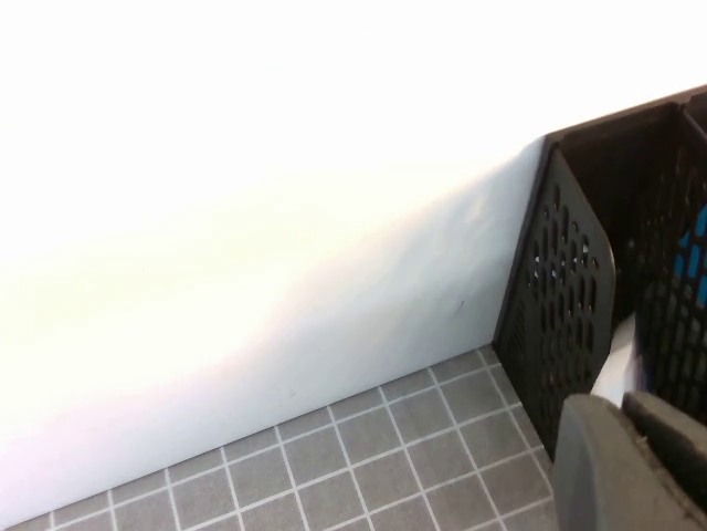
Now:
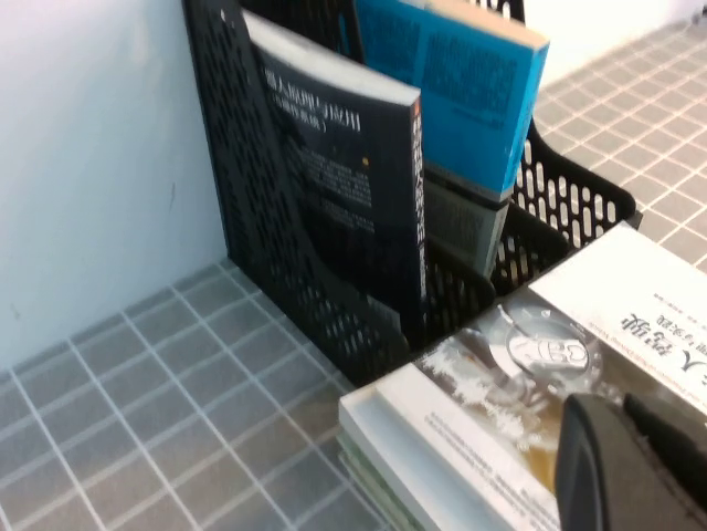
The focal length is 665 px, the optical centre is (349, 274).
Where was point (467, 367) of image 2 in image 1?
out of view
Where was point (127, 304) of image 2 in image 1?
[385, 381]
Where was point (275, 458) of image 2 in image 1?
out of view
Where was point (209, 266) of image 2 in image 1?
[469, 351]
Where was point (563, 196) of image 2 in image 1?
out of view
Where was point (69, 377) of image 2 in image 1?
[326, 453]
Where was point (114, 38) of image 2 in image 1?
[455, 207]
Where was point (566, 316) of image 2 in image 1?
out of view
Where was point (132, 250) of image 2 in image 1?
[405, 349]
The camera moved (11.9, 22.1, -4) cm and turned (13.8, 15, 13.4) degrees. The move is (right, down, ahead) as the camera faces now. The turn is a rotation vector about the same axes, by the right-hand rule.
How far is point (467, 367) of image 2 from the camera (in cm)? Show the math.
Same point in image 1: out of view, so can't triangulate
Depth by eye: about 44.0 cm
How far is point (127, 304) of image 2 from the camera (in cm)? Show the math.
Same point in image 1: (385, 381)
Lens distortion: small
Corrected for the turn = (385, 381) rotated by (-13.8, -15, -13.4) degrees = (252, 567)
Shift in y = 567 - 304 = 263 px
Pixels from centre = 567 - 274 = 293 px
Depth = (focal length * move down - pixels from centre * move ahead) / shift = (665 * 22.1 - 293 * (-4)) / 263 = (14696.5 - (-1172)) / 263 = 15868.5 / 263 = 60.3 cm
